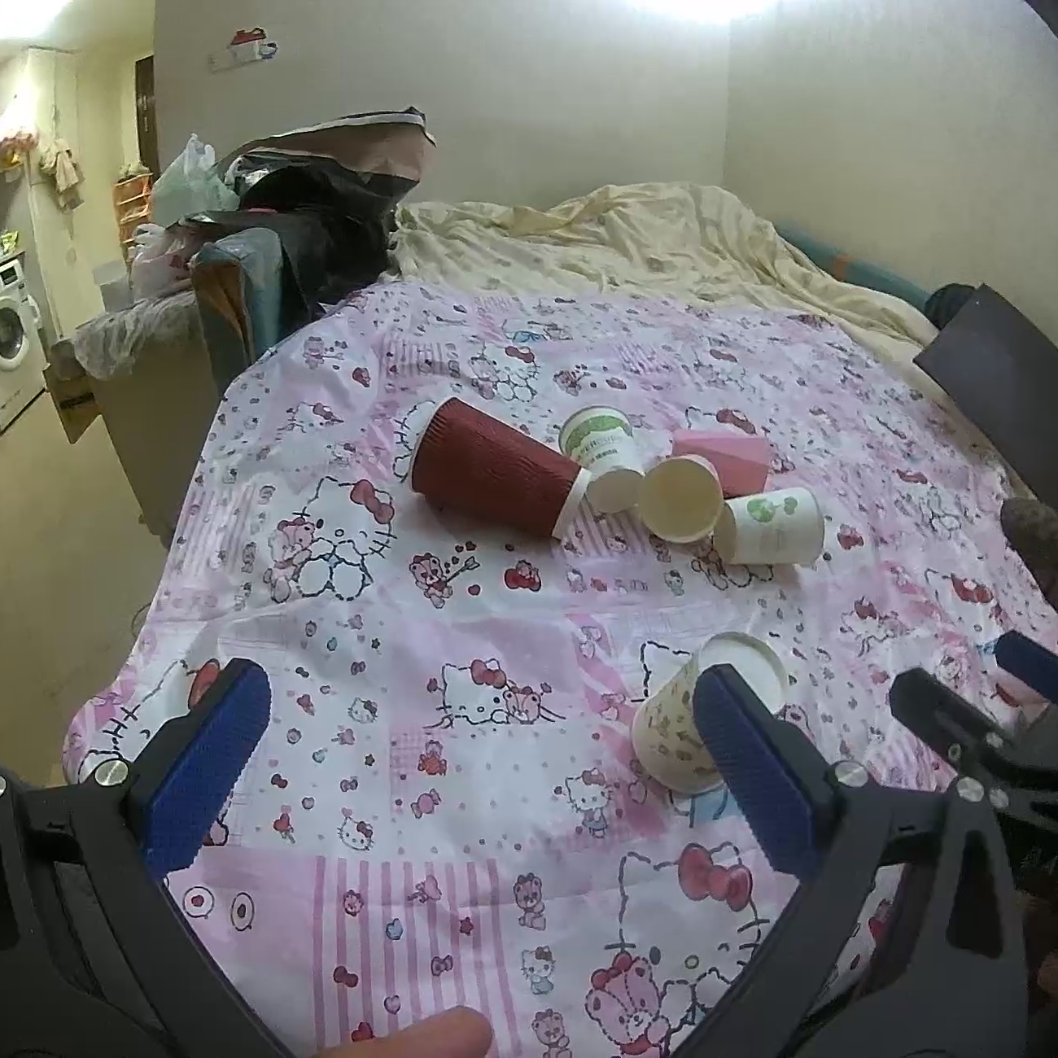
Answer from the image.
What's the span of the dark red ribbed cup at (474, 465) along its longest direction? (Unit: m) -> Around 0.129 m
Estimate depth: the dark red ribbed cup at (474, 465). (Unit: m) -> Around 0.370 m
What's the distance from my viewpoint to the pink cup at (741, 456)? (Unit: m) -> Around 0.420 m
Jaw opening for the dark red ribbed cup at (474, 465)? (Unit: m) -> Around 0.072 m
